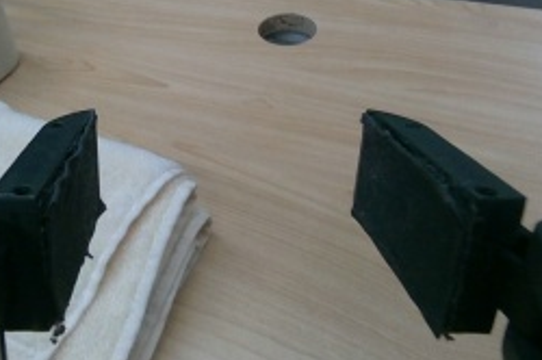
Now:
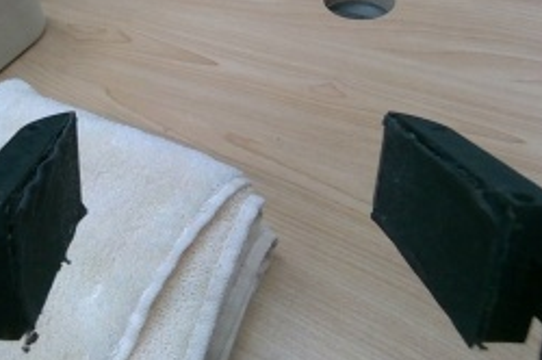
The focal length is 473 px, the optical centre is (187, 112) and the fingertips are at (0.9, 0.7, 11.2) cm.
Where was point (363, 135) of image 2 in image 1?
[286, 138]
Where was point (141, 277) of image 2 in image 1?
[99, 244]
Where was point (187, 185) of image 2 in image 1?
[135, 174]
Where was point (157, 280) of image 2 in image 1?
[111, 245]
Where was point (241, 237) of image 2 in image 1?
[177, 212]
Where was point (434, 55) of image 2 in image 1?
[345, 72]
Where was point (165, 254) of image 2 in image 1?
[118, 225]
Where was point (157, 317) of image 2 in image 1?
[112, 274]
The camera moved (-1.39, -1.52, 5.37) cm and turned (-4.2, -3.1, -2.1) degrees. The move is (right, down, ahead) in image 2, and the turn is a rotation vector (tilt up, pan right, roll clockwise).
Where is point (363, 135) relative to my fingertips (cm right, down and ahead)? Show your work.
Match in image 1: (286, 138)
Lens distortion: small
With the camera's turn undone = (286, 138) rotated by (4.2, 3.1, 2.1) degrees = (312, 108)
Disparity in x = 312 − 363 = -51 px
Pixels from centre = 312 − 187 = 125 px
Depth = (focal length × move right − pixels from centre × move ahead) / disparity = (473 × (-1.39) − 125 × 5.37) / (-51) = (-657.47 − 671.25) / (-51) = -1328.72 / (-51) = 26.1 cm
Right of the camera = (x − centre x) × depth / focal length = (363 − 187) × 26.1 / 473 = 9.7 cm
Down from the camera = (y − centre y) × depth / focal length = (135 − 112) × 26.1 / 473 = 1.3 cm
Offset = (right, down, depth) − fingertips = (9.7, 1.3, 26.1) − (0.9, 0.7, 11.2) = (8.8, 0.6, 14.9) cm
If I closed now, would that point be between the fingertips? no
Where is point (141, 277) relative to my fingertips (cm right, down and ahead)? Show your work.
Match in image 1: (99, 244)
Lens distortion: small
With the camera's turn undone = (99, 244) rotated by (4.2, 3.1, 2.1) degrees = (123, 204)
Disparity in y = 204 − 277 = -73 px
Pixels from centre = 204 − 112 = 92 px
Depth = (focal length × move down − pixels from centre × move ahead) / disparity = (473 × (-1.52) − 92 × 5.37) / (-73) = (-718.96 − 494.04) / (-73) = -1213 / (-73) = 16.6 cm
Right of the camera = (x − centre x) × depth / focal length = (141 − 187) × 16.6 / 473 = -1.6 cm
Down from the camera = (y − centre y) × depth / focal length = (277 − 112) × 16.6 / 473 = 5.8 cm
Offset = (right, down, depth) − fingertips = (-1.6, 5.8, 16.6) − (0.9, 0.7, 11.2) = (-2.5, 5.1, 5.4) cm
If I closed now, would that point be between the fingertips? no
